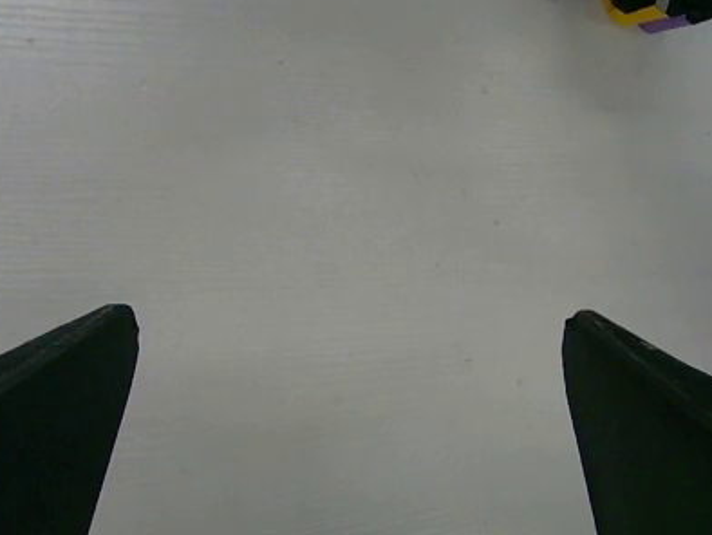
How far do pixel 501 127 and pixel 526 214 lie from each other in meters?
0.048

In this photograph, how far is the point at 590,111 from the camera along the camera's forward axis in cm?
37.7

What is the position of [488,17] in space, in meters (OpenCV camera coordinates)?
(0.067, -0.126, 0.348)

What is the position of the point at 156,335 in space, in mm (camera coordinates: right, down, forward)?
(-86, 29, 309)

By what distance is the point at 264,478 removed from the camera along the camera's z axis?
335mm

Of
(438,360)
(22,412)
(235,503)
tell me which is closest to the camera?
(22,412)

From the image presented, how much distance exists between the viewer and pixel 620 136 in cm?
38.7

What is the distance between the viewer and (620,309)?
0.401 metres

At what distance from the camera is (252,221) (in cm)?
31.8

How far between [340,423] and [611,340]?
239mm

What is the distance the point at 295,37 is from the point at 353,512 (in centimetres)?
23.0

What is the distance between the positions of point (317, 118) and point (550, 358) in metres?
0.183

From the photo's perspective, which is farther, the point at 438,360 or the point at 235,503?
the point at 438,360

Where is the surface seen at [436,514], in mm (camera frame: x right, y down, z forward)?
(42, 129, 373)

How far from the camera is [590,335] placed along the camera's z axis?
13.1 cm

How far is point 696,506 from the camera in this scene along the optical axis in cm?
8.8

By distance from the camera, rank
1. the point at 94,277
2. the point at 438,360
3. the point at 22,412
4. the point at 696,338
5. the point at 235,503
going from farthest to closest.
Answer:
the point at 696,338 → the point at 438,360 → the point at 235,503 → the point at 94,277 → the point at 22,412

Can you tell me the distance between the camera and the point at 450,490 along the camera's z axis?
374 mm

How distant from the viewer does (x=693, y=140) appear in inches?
16.00

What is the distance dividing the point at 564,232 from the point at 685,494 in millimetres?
302

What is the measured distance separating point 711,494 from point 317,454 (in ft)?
0.898

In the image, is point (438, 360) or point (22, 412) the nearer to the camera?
point (22, 412)

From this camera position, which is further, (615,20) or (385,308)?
(615,20)
